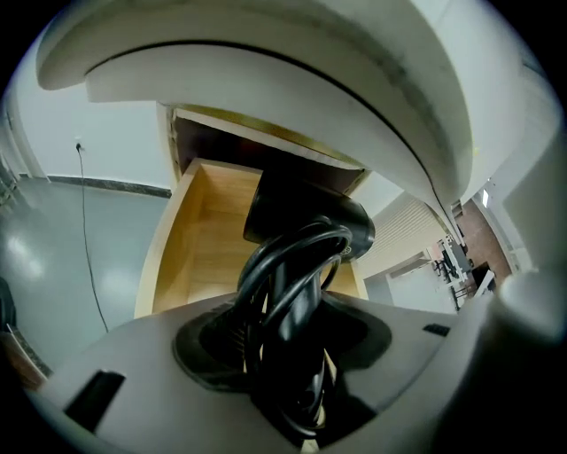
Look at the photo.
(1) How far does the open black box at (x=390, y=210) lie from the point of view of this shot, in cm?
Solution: not visible
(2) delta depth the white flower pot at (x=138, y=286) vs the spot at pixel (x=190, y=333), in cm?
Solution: no white flower pot in this image
